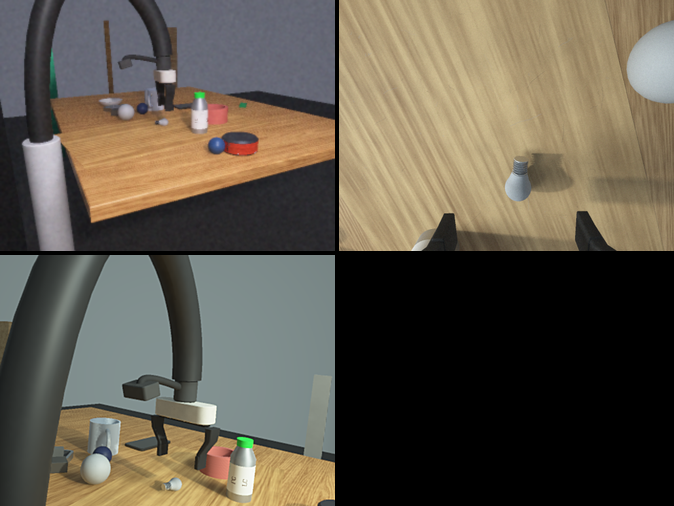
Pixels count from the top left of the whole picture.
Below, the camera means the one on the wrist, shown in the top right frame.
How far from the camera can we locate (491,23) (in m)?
0.17

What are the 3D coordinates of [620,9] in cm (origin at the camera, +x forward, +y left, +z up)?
(16.1, -9.1, 9.2)

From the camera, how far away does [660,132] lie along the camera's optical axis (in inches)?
7.32

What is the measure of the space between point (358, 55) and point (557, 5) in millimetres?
175

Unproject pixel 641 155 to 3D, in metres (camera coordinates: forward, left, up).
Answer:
(0.193, -0.128, -0.029)

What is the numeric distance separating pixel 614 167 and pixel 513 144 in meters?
0.10

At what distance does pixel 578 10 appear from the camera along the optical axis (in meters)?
0.16

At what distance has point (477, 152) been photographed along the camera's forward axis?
19.9 cm

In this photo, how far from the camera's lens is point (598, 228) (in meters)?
0.22

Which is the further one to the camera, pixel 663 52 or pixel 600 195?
pixel 600 195

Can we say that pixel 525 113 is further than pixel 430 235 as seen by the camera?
No

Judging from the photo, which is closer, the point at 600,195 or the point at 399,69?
the point at 399,69

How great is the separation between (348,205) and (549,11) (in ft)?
0.92

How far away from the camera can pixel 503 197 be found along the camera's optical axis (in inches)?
8.30

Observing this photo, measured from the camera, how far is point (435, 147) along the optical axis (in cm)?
19.9

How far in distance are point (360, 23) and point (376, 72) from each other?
40 millimetres

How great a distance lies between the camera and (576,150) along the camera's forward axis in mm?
194
